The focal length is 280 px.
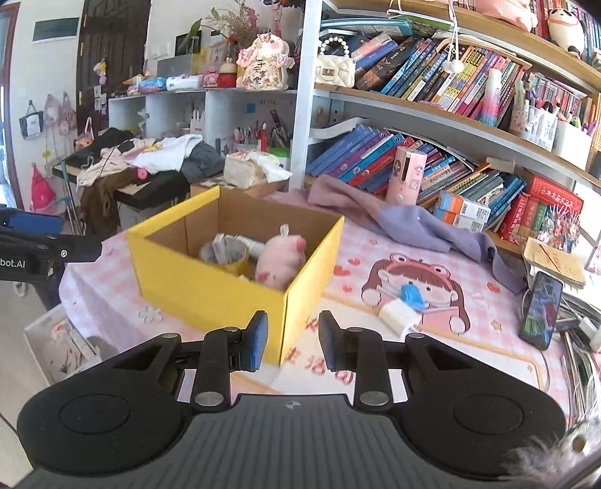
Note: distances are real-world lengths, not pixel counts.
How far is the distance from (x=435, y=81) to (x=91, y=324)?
106.5 centimetres

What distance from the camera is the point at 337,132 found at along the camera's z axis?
2.391 feet

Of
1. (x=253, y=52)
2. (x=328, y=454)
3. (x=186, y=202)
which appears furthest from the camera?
(x=253, y=52)

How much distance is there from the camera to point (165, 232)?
0.399 meters

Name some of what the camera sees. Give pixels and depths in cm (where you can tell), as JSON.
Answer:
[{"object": "white sponge block", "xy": [396, 314], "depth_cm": 38.5}, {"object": "pink plush pig", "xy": [280, 261], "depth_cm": 41.2}, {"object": "yellow cardboard box", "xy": [203, 278], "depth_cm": 29.7}, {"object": "phone", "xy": [541, 309]}, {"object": "tape roll", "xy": [225, 256], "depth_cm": 46.7}, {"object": "blue packet", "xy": [411, 295], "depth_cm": 43.6}]

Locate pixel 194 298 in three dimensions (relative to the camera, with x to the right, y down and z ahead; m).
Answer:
(-0.117, 0.058, 0.323)

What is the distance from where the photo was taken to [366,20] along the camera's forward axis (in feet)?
1.701

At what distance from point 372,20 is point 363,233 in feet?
1.845

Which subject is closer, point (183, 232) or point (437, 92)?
point (183, 232)

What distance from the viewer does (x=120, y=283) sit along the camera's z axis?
0.413m

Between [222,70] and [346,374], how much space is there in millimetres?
966

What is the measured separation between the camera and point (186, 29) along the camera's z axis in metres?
1.016

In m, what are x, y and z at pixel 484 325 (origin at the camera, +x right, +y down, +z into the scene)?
(0.346, 0.135, 0.403)

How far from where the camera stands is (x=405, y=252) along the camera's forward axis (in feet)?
1.966

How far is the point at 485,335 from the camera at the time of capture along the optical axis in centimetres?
38.3

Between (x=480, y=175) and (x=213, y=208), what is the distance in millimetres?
687

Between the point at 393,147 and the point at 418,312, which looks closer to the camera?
the point at 418,312

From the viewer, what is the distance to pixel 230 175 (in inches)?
27.25
